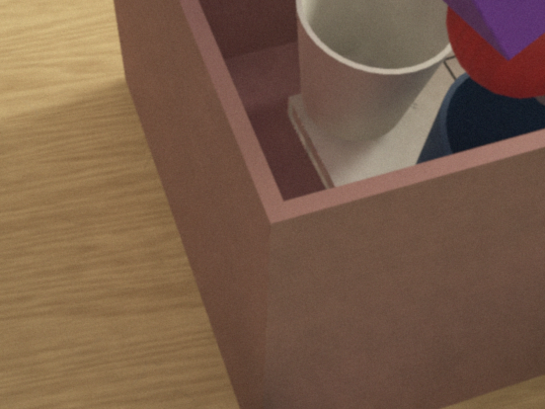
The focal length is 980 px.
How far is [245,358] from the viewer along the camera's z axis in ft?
1.382

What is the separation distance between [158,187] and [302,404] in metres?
0.188

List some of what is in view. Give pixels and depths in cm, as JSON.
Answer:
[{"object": "cup", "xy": [369, 38], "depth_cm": 57.2}]

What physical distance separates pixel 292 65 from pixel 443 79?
94 millimetres

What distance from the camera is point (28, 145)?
578mm

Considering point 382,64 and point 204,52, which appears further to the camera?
point 382,64

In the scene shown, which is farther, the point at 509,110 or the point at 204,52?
the point at 509,110

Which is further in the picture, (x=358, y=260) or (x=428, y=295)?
(x=428, y=295)

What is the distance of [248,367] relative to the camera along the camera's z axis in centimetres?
42.0

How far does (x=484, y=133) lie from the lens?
50.6 cm

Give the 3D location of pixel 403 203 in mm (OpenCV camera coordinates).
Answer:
(41, 0, 307)

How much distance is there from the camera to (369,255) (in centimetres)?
32.9

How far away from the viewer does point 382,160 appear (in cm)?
55.3

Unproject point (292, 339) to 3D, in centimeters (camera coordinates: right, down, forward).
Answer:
(0.8, 5.0, 36.3)

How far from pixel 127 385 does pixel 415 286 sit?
19.4 cm

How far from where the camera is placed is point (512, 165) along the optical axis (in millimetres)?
312

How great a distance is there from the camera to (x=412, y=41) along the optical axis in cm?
55.4

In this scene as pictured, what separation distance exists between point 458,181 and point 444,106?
14.5 cm
